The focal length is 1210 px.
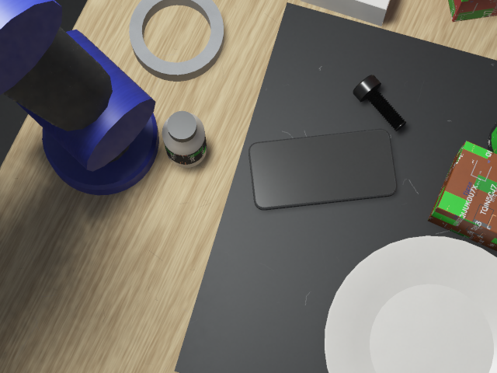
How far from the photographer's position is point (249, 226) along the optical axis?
51.44 inches

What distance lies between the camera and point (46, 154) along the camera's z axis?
129.3 cm

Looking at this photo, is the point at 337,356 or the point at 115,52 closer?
the point at 337,356

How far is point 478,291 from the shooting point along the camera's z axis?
128.2 cm

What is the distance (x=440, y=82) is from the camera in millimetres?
1342

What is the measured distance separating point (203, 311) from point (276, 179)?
0.532ft

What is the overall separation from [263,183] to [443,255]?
0.207 meters

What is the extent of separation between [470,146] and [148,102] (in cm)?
33.9

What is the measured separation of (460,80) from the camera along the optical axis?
52.87 inches

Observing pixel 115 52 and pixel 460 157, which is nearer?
pixel 460 157

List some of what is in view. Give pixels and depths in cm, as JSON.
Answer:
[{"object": "bottle", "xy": [184, 139], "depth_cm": 123.5}, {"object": "phone", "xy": [322, 169], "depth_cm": 131.2}]

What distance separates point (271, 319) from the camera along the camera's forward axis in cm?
128.4

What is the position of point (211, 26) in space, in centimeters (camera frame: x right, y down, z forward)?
(-4.1, -17.6, 133.3)

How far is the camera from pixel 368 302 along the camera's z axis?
4.195ft

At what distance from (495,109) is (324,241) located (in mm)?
241

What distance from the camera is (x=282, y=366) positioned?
50.12 inches

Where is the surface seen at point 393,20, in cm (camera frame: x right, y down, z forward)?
(16.3, -18.6, 135.9)
